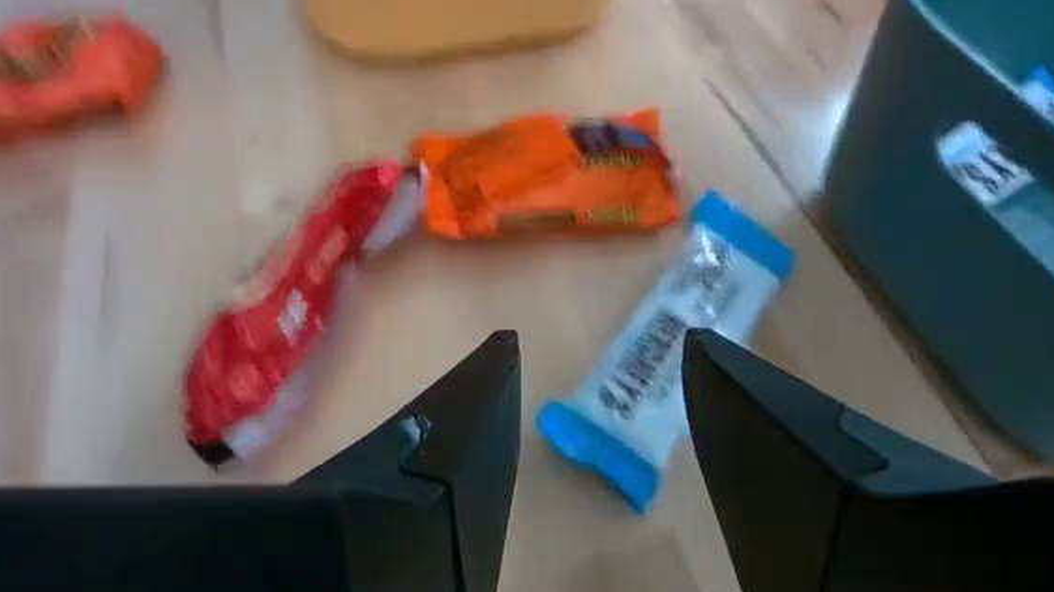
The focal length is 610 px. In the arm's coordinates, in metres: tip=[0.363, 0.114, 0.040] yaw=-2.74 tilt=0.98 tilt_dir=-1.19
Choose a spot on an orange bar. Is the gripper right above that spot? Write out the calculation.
Orange bar: at (548, 177)
Where the gripper would land: (599, 437)
Gap right in the image ~ -0.013 m
Gap up in the image ~ 0.074 m
Image right, in the arm's axes = (cos(yaw), sin(yaw)) = (cos(-2.74), sin(-2.74)) = (-0.920, -0.391)
Image up, in the arm's axes = (-sin(yaw), cos(yaw)) = (0.391, -0.920)
Move = gap right * image right + gap up * image up = -0.013 * (-0.920, -0.391) + 0.074 * (0.391, -0.920) = (0.041, -0.063) m
New position = tip + move = (0.363, 0.114) + (0.041, -0.063) = (0.404, 0.051) m
Distance to move = sqrt(0.041**2 + (-0.063)**2) = 0.075 m
Lined up (within 0.02 m)? 0.075 >= 0.02, so no
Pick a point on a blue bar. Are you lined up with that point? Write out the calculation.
Blue bar: at (662, 370)
Where the gripper would land: (599, 437)
Gap right in the image ~ 0.016 m
Gap up in the image ~ 0.016 m
Image right, in the arm's axes = (cos(yaw), sin(yaw)) = (cos(-2.74), sin(-2.74)) = (-0.920, -0.391)
Image up, in the arm's axes = (-sin(yaw), cos(yaw)) = (0.391, -0.920)
Move = gap right * image right + gap up * image up = 0.016 * (-0.920, -0.391) + 0.016 * (0.391, -0.920) = (-0.008, -0.021) m
New position = tip + move = (0.363, 0.114) + (-0.008, -0.021) = (0.355, 0.093) m
Distance to move = sqrt((-0.008)**2 + (-0.021)**2) = 0.022 m
Lined up (within 0.02 m)? 0.022 >= 0.02, so no
